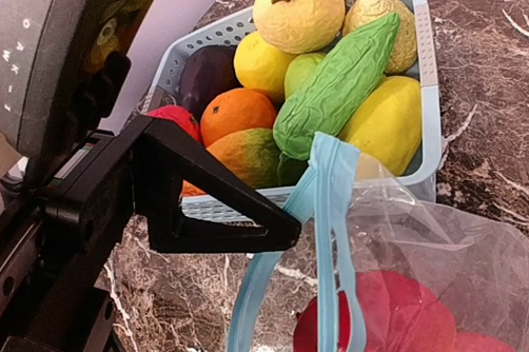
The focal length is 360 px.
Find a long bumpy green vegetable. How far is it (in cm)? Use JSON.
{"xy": [350, 72], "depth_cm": 22.9}
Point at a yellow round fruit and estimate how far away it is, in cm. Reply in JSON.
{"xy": [302, 24], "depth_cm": 24.7}
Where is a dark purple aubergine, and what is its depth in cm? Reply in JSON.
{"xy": [207, 77], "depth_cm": 33.7}
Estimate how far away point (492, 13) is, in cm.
28.9
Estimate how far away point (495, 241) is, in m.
0.23
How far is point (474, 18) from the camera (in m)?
0.30
